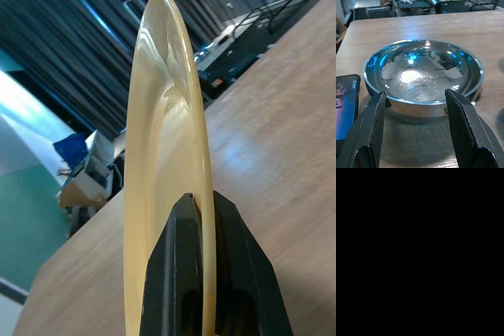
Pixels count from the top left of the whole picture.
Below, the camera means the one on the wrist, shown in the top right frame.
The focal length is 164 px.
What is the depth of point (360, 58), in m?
0.409
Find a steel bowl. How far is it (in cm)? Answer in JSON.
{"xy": [423, 72], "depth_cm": 29.7}
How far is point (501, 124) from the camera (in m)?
0.238
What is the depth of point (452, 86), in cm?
26.6
